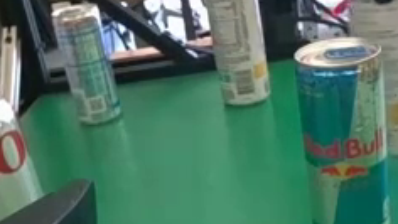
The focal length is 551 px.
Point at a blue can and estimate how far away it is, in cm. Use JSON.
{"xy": [341, 145], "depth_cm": 33.1}
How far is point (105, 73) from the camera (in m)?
0.660
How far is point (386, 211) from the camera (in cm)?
36.3
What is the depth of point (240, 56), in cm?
61.6
